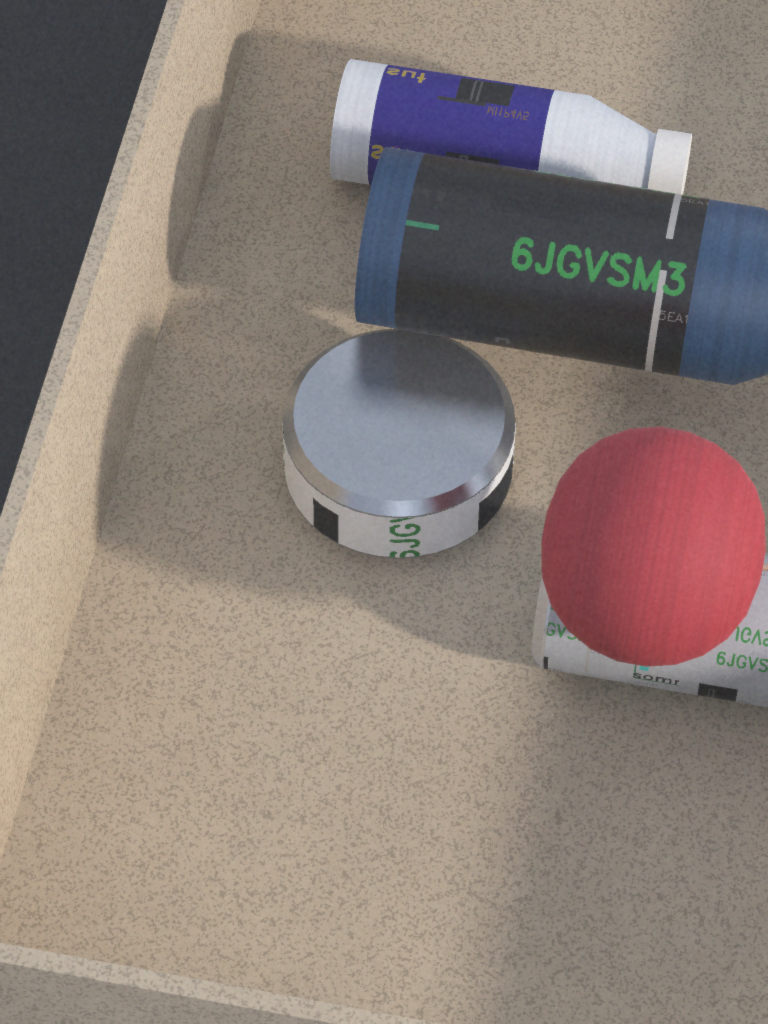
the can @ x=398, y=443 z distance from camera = 1.172 m
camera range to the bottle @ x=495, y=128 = 1.245 m
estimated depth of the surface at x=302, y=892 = 1.108 m
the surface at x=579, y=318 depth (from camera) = 1.163 m
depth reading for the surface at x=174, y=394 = 1.228 m
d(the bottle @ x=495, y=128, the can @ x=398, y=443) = 0.147 m
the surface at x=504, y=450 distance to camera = 1.173 m
